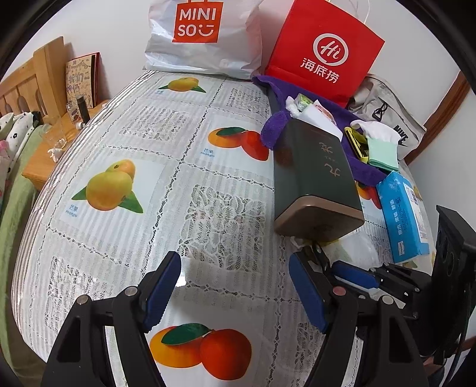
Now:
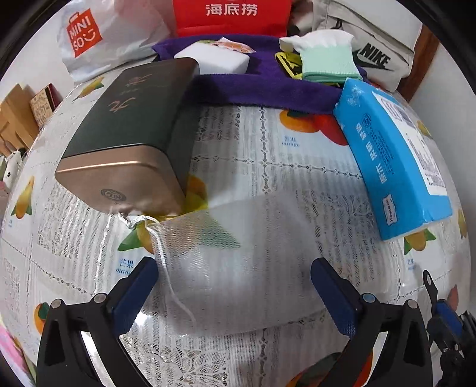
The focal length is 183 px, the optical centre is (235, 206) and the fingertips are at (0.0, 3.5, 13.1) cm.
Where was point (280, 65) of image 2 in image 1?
[348, 139]
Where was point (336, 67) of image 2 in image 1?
[388, 160]
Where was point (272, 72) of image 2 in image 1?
[344, 144]
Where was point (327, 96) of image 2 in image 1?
[379, 178]
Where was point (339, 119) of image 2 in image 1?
[379, 191]
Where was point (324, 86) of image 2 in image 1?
[380, 172]
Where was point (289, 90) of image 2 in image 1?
[365, 172]
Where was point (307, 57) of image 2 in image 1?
[372, 145]
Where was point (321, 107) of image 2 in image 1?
[374, 183]
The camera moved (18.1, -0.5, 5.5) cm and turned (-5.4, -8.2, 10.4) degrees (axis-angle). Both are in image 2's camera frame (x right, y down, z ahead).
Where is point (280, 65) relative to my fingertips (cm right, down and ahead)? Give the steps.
Same point in image 1: (348, 139)
Lens distortion: too large to triangulate
Depth ≈ 20.4 cm
Right of the camera ≈ 6.7 cm
Down from the camera ≈ -20.9 cm
From the fingertips = (right, down, depth) - fingertips = (6.7, -20.9, 20.4) - (0.0, 3.5, 13.1) = (6.7, -24.4, 7.3) cm
Between the fingers? no
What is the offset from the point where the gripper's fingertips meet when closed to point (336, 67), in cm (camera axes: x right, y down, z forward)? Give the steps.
Same point in image 1: (388, 160)
Lens distortion: too large to triangulate
Depth ≈ 13.6 cm
Right of the camera ≈ 11.4 cm
Down from the camera ≈ -15.6 cm
From the fingertips = (right, down, depth) - fingertips = (11.4, -15.6, 13.6) - (0.0, 3.5, 13.1) = (11.4, -19.1, 0.5) cm
Between the fingers? no
